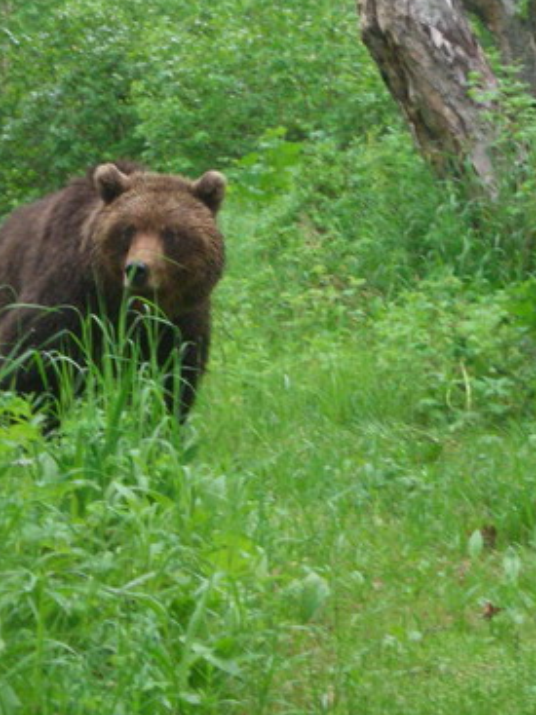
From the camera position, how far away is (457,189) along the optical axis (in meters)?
9.82

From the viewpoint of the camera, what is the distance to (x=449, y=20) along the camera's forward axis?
32.3ft

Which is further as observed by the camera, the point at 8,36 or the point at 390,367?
the point at 8,36

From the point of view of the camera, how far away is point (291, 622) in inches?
184

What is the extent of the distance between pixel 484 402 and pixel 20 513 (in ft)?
13.3

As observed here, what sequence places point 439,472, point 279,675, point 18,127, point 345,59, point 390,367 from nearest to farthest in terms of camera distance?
point 279,675
point 439,472
point 390,367
point 345,59
point 18,127

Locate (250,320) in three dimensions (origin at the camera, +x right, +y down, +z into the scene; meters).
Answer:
(-0.12, -0.25, 10.28)

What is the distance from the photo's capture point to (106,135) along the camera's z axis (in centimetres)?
2002

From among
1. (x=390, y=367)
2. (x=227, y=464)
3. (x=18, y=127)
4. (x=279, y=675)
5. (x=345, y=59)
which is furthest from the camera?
(x=18, y=127)

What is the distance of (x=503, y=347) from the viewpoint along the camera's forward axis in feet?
24.9

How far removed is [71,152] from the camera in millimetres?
19801

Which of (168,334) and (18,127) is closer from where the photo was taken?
(168,334)

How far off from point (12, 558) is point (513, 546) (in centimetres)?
267

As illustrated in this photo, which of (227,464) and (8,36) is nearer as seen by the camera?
(227,464)

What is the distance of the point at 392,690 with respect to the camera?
14.6 feet

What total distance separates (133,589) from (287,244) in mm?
7647

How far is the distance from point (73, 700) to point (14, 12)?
26.9 m

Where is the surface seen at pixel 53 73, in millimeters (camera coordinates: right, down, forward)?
(-3063, -4065, 21839)

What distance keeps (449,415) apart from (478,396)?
0.56 feet

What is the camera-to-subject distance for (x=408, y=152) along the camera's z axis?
36.8 feet

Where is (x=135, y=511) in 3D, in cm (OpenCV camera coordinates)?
(-37, 43, 432)

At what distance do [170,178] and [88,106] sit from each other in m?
12.5

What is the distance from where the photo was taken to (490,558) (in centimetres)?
572
